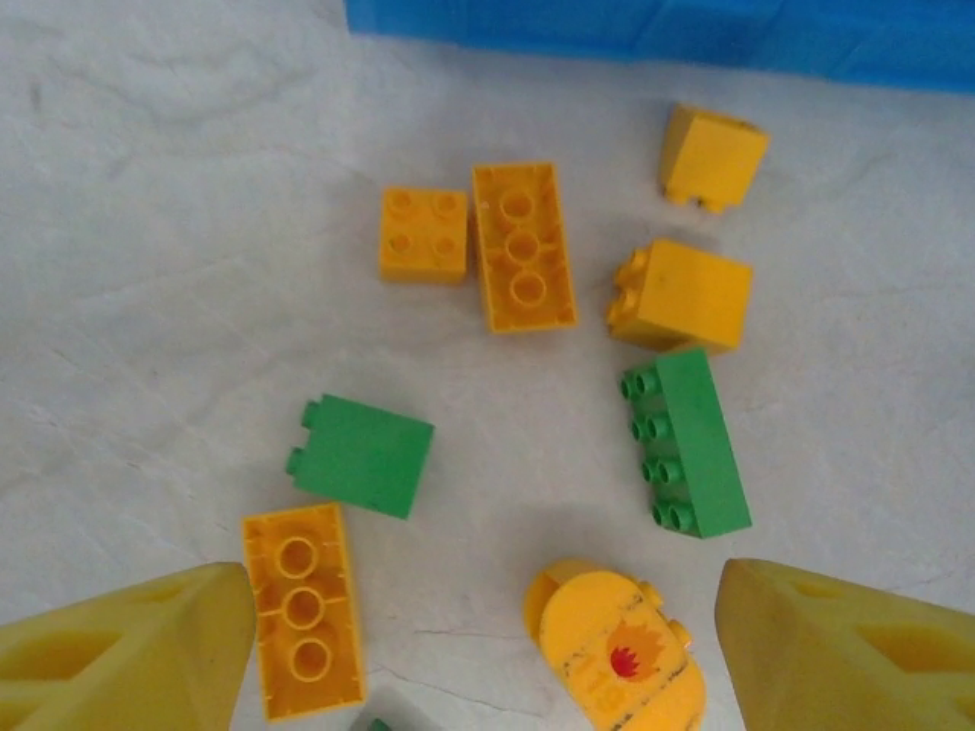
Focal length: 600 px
If someone said the camera shows the yellow-orange brick at (681, 297) on the gripper's left, would you disagree or agree?
Answer:
Disagree.
With pixel columns counted from the left edge, is the green lego at (678, 427)'s column minus the centre column positive or negative?
Answer:
Positive.
If the green lego at (678, 427) were slid sideways to the nearer side edge of the photo, which edge would it reach, left or right?
Answer:
Right.
If I flick the yellow-orange brick at (681, 297) sideways toward whichever left-or-right border of the image is closest, does it go right or left?
Answer:
Right.
